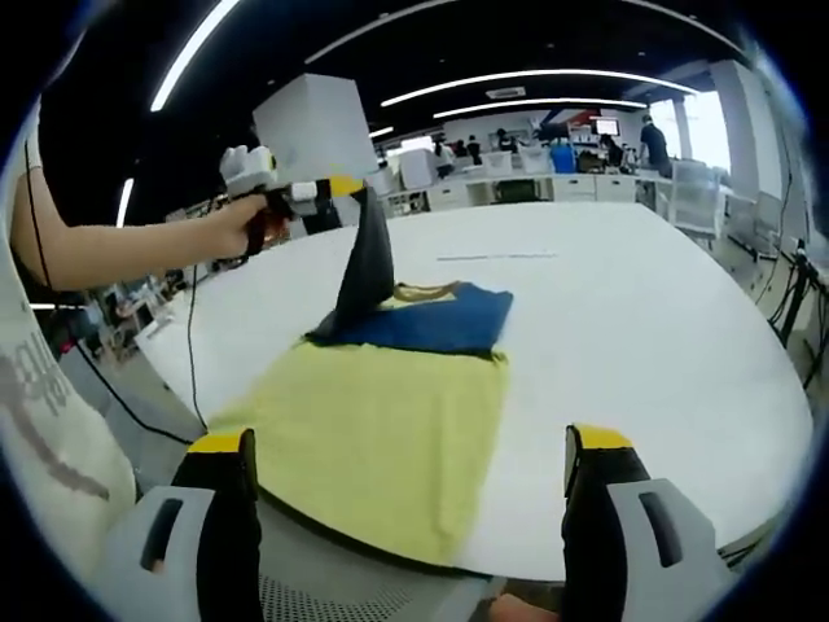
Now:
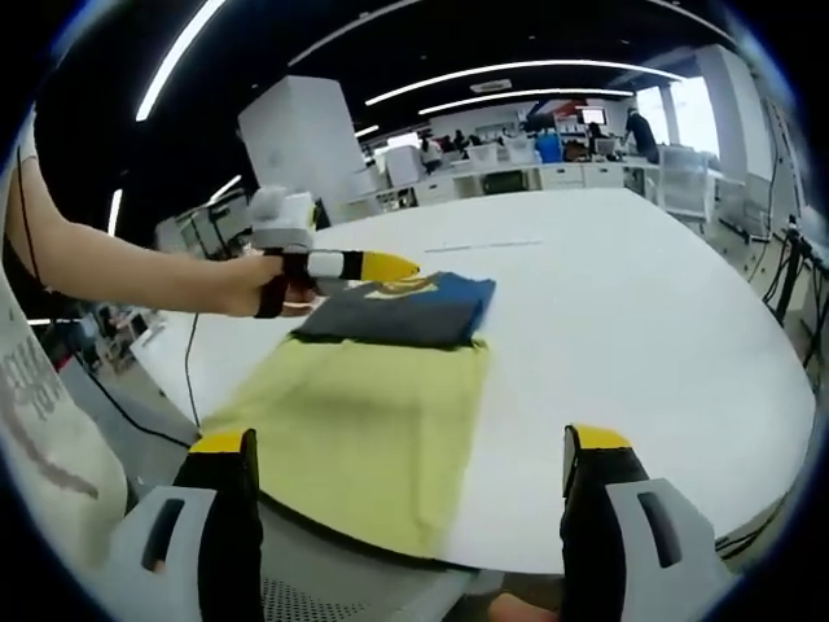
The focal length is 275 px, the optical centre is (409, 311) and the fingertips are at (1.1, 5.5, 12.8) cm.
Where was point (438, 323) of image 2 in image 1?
[456, 332]
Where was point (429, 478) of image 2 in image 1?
[449, 487]
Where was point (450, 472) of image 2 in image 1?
[470, 481]
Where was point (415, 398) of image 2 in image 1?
[434, 405]
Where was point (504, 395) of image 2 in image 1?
[523, 407]
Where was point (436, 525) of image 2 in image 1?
[457, 534]
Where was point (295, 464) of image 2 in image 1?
[307, 467]
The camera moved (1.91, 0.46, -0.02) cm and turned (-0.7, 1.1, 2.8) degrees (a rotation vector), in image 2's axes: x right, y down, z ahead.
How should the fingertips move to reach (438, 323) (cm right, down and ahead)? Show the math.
Match in image 1: (456, 332)
Lens distortion: too large to triangulate
Depth by eye ≈ 36.6 cm
Right of the camera = (x - centre x) × depth / focal length = (438 - 409) × 36.6 / 275 = 3.9 cm
Down from the camera = (y - centre y) × depth / focal length = (323 - 311) × 36.6 / 275 = 1.6 cm
From the fingertips = (right, down, depth) - fingertips = (3.9, 1.6, 36.6) - (1.1, 5.5, 12.8) = (2.8, -3.9, 23.8) cm
Is that point where the fingertips would close? no
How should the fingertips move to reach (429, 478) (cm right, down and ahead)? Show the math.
Match in image 1: (449, 487)
Lens distortion: too large to triangulate
Depth by eye ≈ 19.0 cm
Right of the camera ≈ 1.6 cm
Down from the camera ≈ 13.4 cm
From the fingertips = (right, down, depth) - fingertips = (1.6, 13.4, 19.0) - (1.1, 5.5, 12.8) = (0.5, 7.9, 6.2) cm
Is that point where the fingertips would close? no
